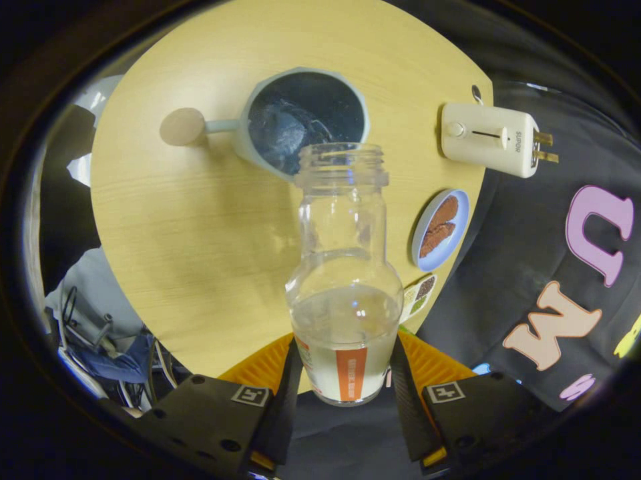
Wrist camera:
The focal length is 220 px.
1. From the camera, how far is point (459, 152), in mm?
303 mm
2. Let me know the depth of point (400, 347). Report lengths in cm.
11.0 cm
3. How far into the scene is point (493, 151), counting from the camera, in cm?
24.3 cm
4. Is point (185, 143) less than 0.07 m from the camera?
No
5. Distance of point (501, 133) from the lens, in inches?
8.3 in
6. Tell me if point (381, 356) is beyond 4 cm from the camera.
Yes
